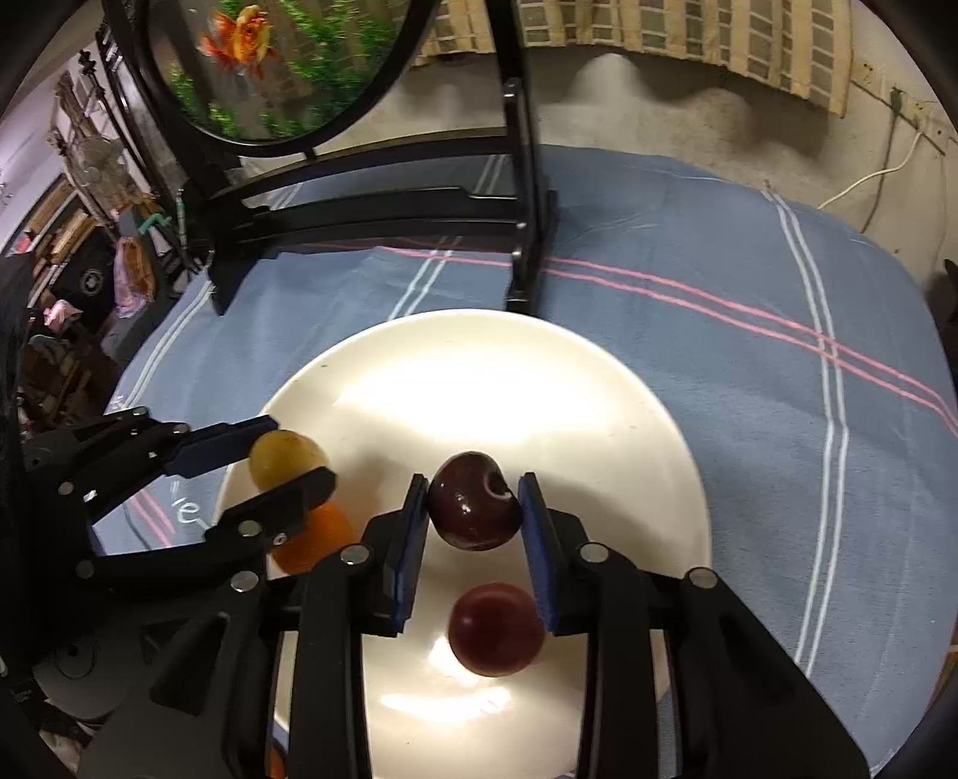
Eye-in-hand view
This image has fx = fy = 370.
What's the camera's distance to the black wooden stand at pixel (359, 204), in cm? Roughly 26.6 centimetres.
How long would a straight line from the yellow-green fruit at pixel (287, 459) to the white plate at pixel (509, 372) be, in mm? Best guess: 120 millimetres.
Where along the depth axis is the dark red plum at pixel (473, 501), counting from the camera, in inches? Roughly 4.0 inches from the viewpoint.
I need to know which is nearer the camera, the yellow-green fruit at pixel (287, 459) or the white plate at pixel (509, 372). Looks like the yellow-green fruit.
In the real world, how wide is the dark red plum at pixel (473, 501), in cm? I'd estimate 2.5 centimetres.
